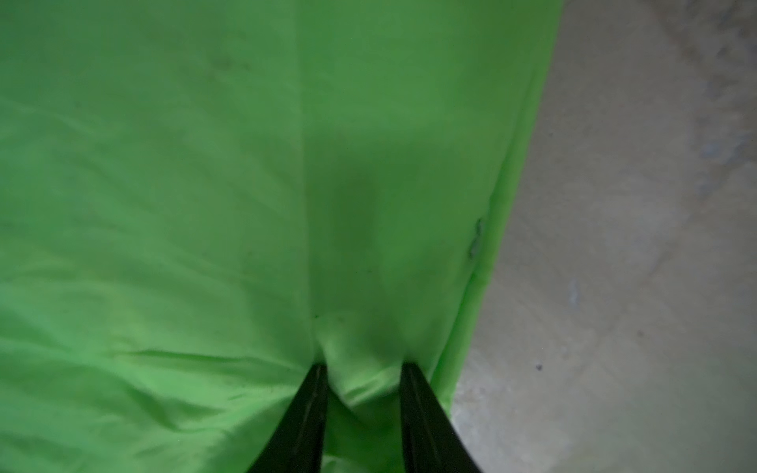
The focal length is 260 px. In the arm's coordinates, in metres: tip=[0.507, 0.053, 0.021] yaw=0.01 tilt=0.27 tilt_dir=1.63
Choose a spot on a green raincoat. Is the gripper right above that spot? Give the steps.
Green raincoat: at (205, 184)
Spot straight below the gripper: (370, 380)
Offset right in the picture ≈ -0.049 m
Offset up in the picture ≈ 0.066 m
Picture right, in the arm's axes = (cos(yaw), sin(yaw)) = (cos(0.01), sin(0.01)) = (1.000, 0.010)
Picture up, in the arm's axes = (-sin(yaw), cos(yaw)) = (-0.010, 1.000)
Move = offset right × picture right + offset up × picture up = -0.049 × (1.000, 0.010) + 0.066 × (-0.010, 1.000) = (-0.050, 0.066) m
New position = tip + move = (0.507, 0.053) + (-0.050, 0.066) = (0.457, 0.119) m
Distance to move = √((-0.050)² + 0.066²) = 0.083 m
Lined up (within 0.02 m)? 0.083 ≥ 0.02, so no
